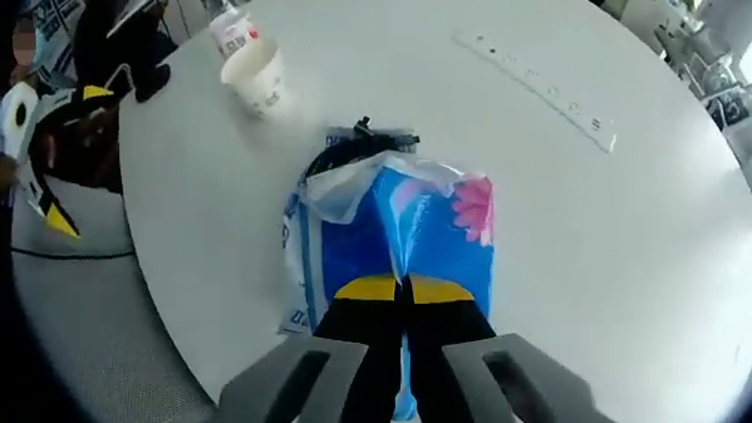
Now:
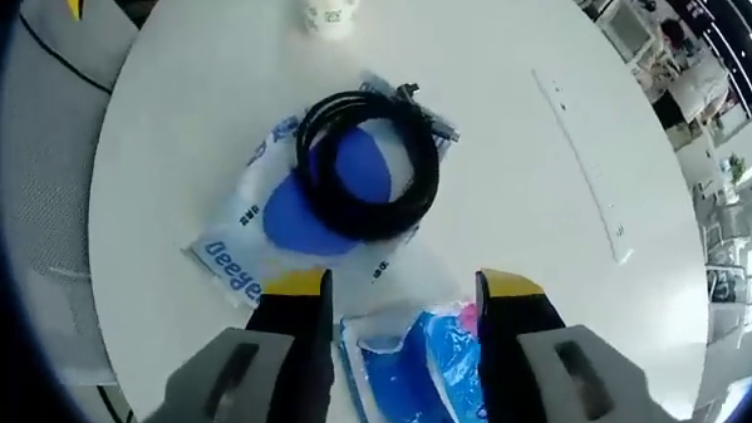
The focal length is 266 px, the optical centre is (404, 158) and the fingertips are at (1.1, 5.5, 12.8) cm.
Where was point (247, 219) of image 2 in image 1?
[305, 282]
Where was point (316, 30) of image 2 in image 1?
[265, 115]
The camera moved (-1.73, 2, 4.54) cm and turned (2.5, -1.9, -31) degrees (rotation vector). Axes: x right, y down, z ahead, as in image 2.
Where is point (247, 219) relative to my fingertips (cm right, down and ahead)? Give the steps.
In image 1: (305, 282)
Lens distortion: too large to triangulate
Estimated depth ≈ 15.9 cm
Right of the camera ≈ -11.0 cm
Down from the camera ≈ 4.3 cm
Offset = (right, down, depth) − fingertips = (-11.0, 4.3, 15.9) − (1.1, 5.5, 12.8) = (-12.1, -1.2, 3.1) cm
Between the fingers? no
